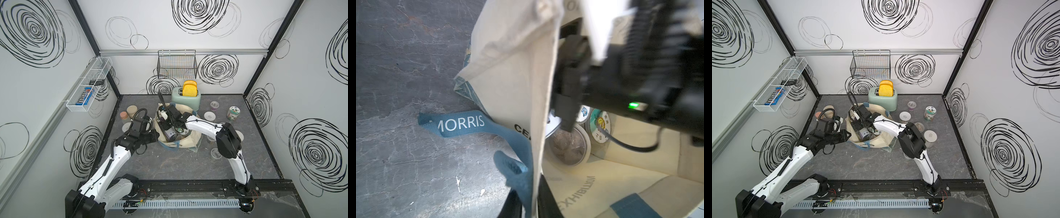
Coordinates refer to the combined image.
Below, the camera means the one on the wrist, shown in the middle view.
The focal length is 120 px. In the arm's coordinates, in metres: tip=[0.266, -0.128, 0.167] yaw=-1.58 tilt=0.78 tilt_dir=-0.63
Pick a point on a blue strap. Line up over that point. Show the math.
Blue strap: at (461, 124)
Spot straight below the gripper: (486, 149)
Offset right in the image ~ -0.046 m
Offset up in the image ~ 0.045 m
Image right, in the arm's axes = (cos(yaw), sin(yaw)) = (cos(-1.58), sin(-1.58)) = (-0.009, -1.000)
Image up, in the arm's axes = (-sin(yaw), cos(yaw)) = (1.000, -0.009)
Move = offset right * image right + offset up * image up = -0.046 * (-0.009, -1.000) + 0.045 * (1.000, -0.009) = (0.045, 0.046) m
New position = tip + move = (0.266, -0.128) + (0.045, 0.046) = (0.311, -0.082) m
Distance to move = sqrt(0.045**2 + 0.046**2) = 0.064 m
Already lined up (within 0.02 m)? 0.064 >= 0.02, so no
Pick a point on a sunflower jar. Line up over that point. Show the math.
Sunflower jar: at (599, 124)
Spot straight below the gripper: (486, 149)
Offset right in the image ~ 0.210 m
Offset up in the image ~ 0.045 m
Image right, in the arm's axes = (cos(yaw), sin(yaw)) = (cos(-1.58), sin(-1.58)) = (-0.009, -1.000)
Image up, in the arm's axes = (-sin(yaw), cos(yaw)) = (1.000, -0.009)
Move = offset right * image right + offset up * image up = 0.210 * (-0.009, -1.000) + 0.045 * (1.000, -0.009) = (0.043, -0.210) m
New position = tip + move = (0.266, -0.128) + (0.043, -0.210) = (0.309, -0.338) m
Distance to move = sqrt(0.043**2 + (-0.210)**2) = 0.214 m
Already lined up (within 0.02 m)? 0.214 >= 0.02, so no
